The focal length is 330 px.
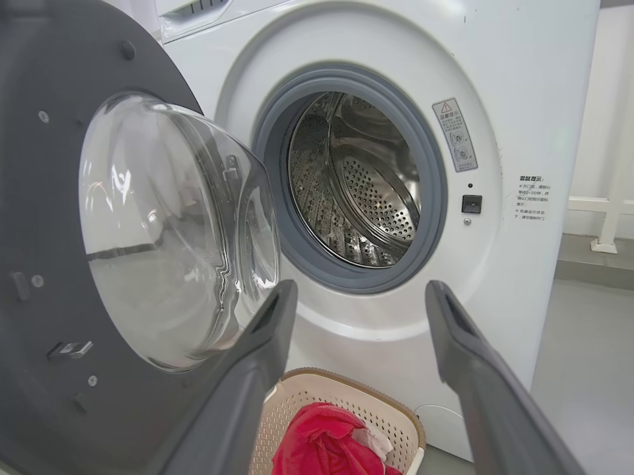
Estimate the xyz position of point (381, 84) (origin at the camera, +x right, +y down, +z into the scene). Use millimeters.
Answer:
(74, -178, 370)

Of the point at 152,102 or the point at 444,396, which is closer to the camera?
the point at 152,102

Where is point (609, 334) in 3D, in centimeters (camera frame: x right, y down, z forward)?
(71.4, 24.1, 71.5)

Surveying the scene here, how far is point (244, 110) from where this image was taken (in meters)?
0.512

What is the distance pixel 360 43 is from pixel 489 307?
1.139 feet

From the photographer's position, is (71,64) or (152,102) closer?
(71,64)

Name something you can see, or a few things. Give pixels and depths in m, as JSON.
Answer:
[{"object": "white railing", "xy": [628, 132], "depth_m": 0.793}]

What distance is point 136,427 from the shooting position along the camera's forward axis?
0.798ft

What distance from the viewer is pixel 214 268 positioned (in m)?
0.344

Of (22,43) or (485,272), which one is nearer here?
(22,43)

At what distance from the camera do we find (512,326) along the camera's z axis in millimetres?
366

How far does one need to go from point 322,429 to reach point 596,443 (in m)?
0.488

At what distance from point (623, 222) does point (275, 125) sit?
1.187 meters

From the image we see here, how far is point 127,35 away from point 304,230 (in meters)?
0.388

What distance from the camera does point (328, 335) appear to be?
1.866 ft

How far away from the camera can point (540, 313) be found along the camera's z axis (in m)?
0.342

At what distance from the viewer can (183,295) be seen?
30.4 cm

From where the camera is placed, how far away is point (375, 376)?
1.756 ft
